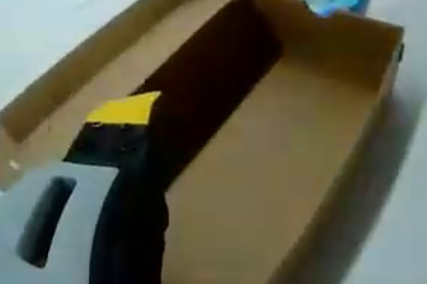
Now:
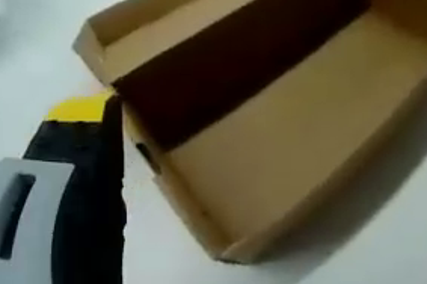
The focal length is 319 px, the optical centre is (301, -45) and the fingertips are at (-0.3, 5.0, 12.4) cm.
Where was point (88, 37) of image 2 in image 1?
out of view
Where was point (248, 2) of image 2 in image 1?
[150, 74]
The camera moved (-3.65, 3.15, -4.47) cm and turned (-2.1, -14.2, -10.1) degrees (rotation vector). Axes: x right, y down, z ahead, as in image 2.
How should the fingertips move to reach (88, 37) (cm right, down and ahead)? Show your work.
In image 1: out of view, so can't triangulate
Depth by eye ~ 25.7 cm
Right of the camera ~ -21.1 cm
Down from the camera ~ 8.1 cm
From the fingertips = (right, down, depth) - fingertips = (-21.1, 8.1, 25.7) - (-0.3, 5.0, 12.4) = (-20.8, 3.1, 13.3) cm
Would closing now pinch that exact spot? no
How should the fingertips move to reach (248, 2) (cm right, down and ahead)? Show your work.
In image 1: (150, 74)
Lens distortion: too large to triangulate
Depth by eye ~ 27.2 cm
Right of the camera = (x - centre x) * depth / focal length = (248 - 301) * 27.2 / 319 = -4.5 cm
Down from the camera = (y - centre y) * depth / focal length = (2 - (-45)) * 27.2 / 319 = 4.0 cm
From the fingertips = (right, down, depth) - fingertips = (-4.5, 4.0, 27.2) - (-0.3, 5.0, 12.4) = (-4.2, -1.0, 14.8) cm
Would closing now pinch that exact spot? no
